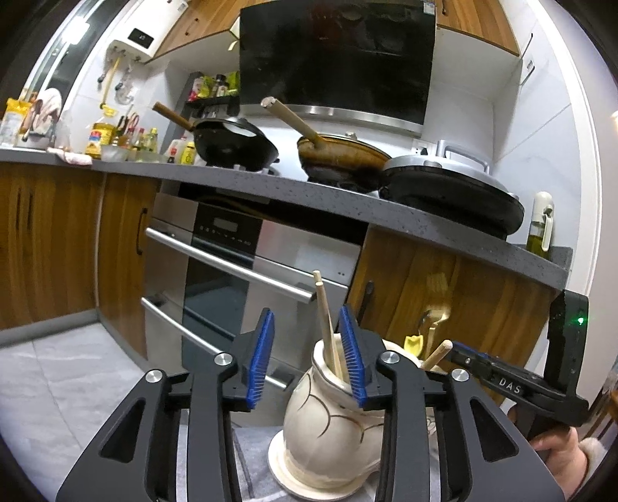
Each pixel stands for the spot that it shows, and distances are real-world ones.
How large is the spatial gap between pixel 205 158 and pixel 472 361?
3.125 feet

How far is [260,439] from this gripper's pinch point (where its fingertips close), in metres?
0.176

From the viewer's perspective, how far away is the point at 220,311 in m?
0.519

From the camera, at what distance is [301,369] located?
46.8 cm

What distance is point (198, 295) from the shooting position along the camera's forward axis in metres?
0.537

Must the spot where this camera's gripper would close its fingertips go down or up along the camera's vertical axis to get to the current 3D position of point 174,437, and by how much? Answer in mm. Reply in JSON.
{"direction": "down", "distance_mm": 28}

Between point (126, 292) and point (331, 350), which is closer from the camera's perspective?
point (331, 350)

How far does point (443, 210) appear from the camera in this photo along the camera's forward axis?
1.120 ft

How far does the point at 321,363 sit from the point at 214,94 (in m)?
1.386

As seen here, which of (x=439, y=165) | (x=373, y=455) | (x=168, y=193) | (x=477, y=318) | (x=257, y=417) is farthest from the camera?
(x=168, y=193)

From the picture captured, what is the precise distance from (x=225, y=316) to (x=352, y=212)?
0.363 metres

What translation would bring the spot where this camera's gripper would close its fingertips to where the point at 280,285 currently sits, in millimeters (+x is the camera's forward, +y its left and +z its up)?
(283, 50, -18)

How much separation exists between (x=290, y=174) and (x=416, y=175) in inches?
30.19

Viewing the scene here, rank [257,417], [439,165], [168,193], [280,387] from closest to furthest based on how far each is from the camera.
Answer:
[439,165], [280,387], [257,417], [168,193]

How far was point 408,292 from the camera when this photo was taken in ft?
1.273

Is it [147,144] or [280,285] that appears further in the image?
[147,144]

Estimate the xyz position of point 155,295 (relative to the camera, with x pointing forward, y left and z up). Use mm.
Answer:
(602, 465, -122)

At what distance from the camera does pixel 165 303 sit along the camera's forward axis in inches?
23.13

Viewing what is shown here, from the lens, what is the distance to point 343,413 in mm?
115

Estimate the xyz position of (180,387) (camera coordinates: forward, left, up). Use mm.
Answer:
(67, 46, -48)

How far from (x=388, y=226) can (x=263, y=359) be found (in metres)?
0.324

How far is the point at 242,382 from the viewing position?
0.233ft

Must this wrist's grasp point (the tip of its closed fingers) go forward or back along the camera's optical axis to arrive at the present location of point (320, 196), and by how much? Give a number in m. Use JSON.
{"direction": "forward", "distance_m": 0.266}

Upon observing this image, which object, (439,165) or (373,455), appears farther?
(439,165)

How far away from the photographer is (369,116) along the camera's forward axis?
84.2 centimetres

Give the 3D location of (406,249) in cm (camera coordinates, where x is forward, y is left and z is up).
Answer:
(38.4, -16.7, 1.0)

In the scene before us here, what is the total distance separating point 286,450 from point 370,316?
0.293 meters
